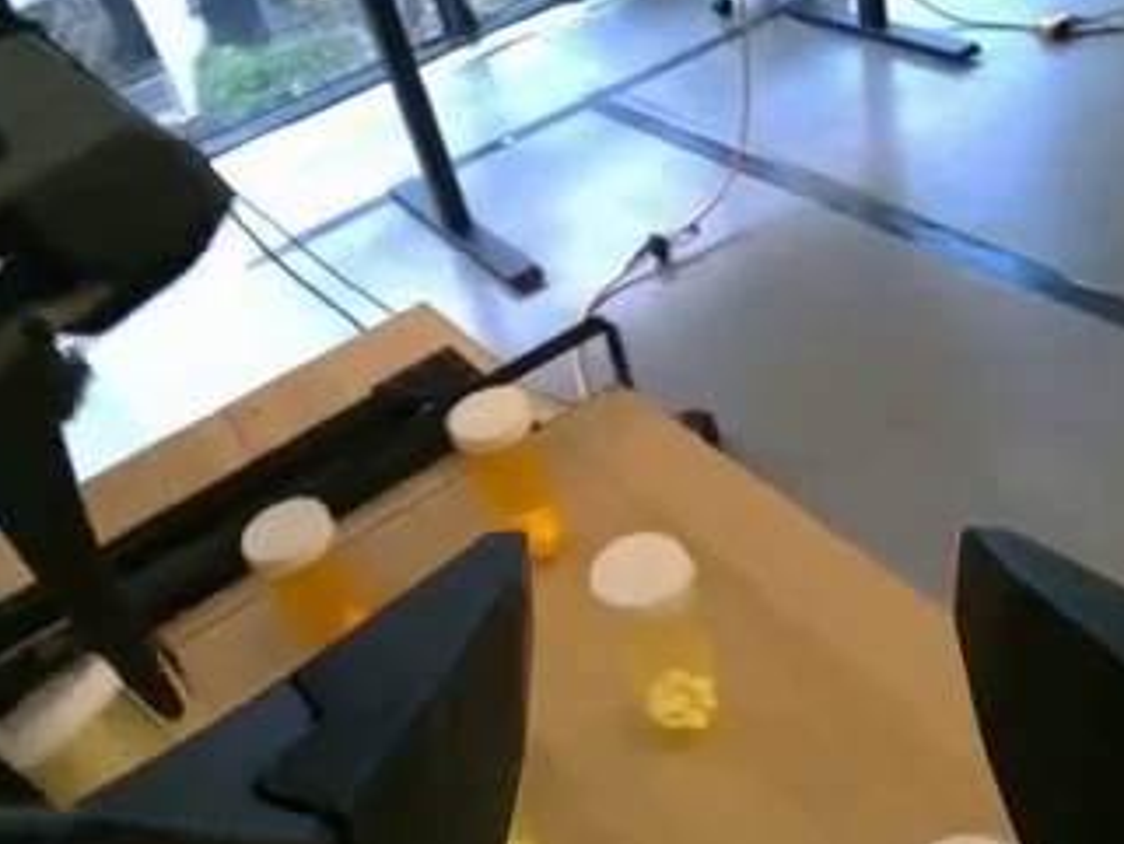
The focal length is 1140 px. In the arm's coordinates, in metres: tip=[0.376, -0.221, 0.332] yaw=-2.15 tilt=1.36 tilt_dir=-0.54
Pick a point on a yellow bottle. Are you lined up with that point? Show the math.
Yellow bottle: at (488, 418)
Spot straight below the gripper: below the image
Error right in the image ≈ -0.091 m
Error up in the image ≈ 0.218 m
Image right, in the arm's axes = (cos(yaw), sin(yaw)) = (cos(-2.15), sin(-2.15)) = (-0.547, -0.837)
Image up, in the arm's axes = (-sin(yaw), cos(yaw)) = (0.837, -0.547)
Move = error right × image right + error up × image up = -0.091 × (-0.547, -0.837) + 0.218 × (0.837, -0.547) = (0.232, -0.043) m
Goal = tip + move = (0.376, -0.221) + (0.232, -0.043) = (0.608, -0.264) m
Distance to move = √(0.232² + (-0.043)²) = 0.236 m
Lined up (within 0.02 m)? 0.236 ≥ 0.02, so no
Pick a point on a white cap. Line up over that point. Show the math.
White cap: at (646, 569)
Spot straight below the gripper: below the image
Error right in the image ≈ -0.039 m
Error up in the image ≈ 0.140 m
Image right, in the arm's axes = (cos(yaw), sin(yaw)) = (cos(-2.15), sin(-2.15)) = (-0.547, -0.837)
Image up, in the arm's axes = (-sin(yaw), cos(yaw)) = (0.837, -0.547)
Move = error right × image right + error up × image up = -0.039 × (-0.547, -0.837) + 0.140 × (0.837, -0.547) = (0.139, -0.044) m
Goal = tip + move = (0.376, -0.221) + (0.139, -0.044) = (0.515, -0.265) m
Distance to move = √(0.139² + (-0.044)²) = 0.146 m
Lined up already (within 0.02 m)? 0.146 ≥ 0.02, so no
